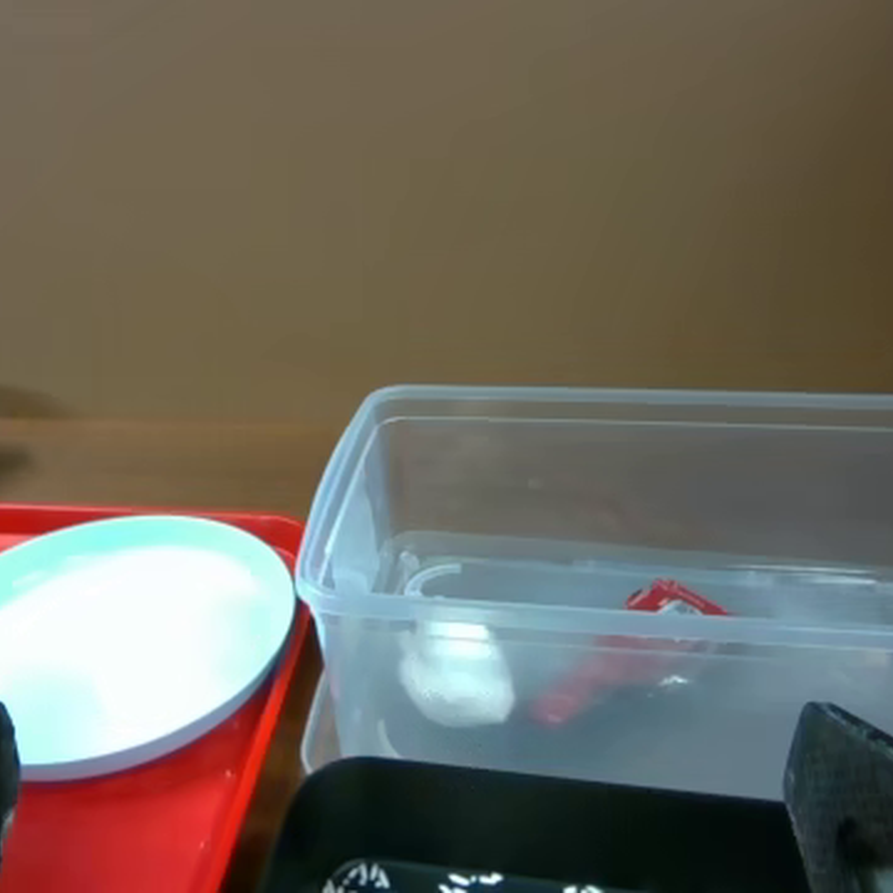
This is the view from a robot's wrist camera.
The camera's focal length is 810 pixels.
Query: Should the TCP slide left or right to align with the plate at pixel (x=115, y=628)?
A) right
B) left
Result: B
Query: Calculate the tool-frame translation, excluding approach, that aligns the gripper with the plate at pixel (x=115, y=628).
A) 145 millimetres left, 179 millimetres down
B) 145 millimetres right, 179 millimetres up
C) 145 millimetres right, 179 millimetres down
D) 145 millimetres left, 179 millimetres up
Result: A
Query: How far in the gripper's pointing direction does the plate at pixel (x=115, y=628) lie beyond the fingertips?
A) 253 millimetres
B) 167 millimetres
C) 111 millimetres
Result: A
